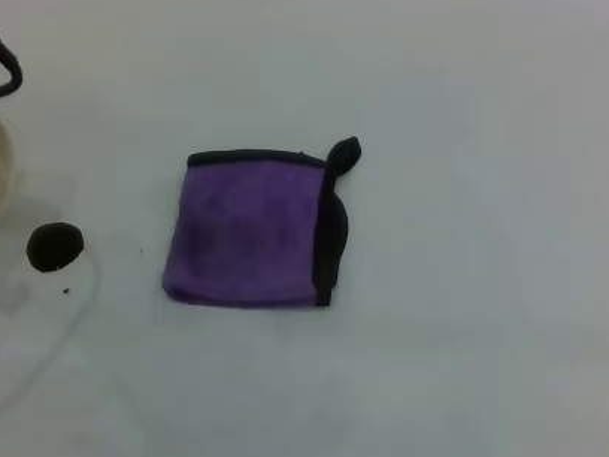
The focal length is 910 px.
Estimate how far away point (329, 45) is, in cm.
69.9
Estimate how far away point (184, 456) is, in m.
0.52
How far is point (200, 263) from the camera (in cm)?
58.5
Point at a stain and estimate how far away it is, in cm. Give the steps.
Position in the image: (55, 245)
Edge pixels: (26, 252), (82, 241)
Size in the image = sqrt((82 - 26)^2 + (252 - 241)^2) = 57 px
Physical size: about 3.8 cm
Depth = focal length * physical size / size in the image = 910 * 3.8 / 57 = 60.7 cm
